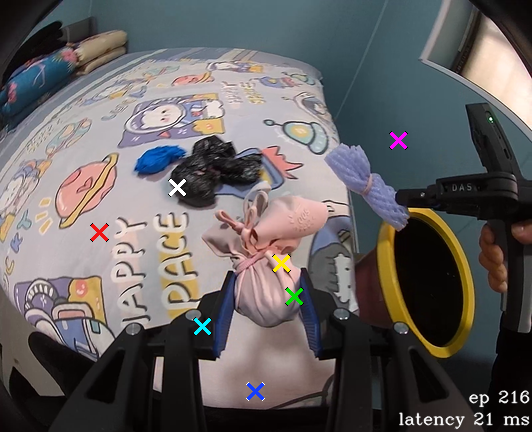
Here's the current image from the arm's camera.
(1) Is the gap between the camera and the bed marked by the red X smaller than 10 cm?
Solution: Nope
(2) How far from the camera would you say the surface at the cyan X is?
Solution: About 7.3 cm
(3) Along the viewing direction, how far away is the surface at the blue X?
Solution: About 17.1 cm
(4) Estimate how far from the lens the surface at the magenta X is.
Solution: About 69.1 cm
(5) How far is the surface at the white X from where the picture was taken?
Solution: About 26.2 cm
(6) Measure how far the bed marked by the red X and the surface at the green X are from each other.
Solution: About 28.3 cm
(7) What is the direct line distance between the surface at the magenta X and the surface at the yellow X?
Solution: About 89.8 cm
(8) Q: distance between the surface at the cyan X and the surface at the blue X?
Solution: About 17.3 cm
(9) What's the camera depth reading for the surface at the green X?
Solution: About 10.7 cm
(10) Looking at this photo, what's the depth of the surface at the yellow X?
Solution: About 11.1 cm
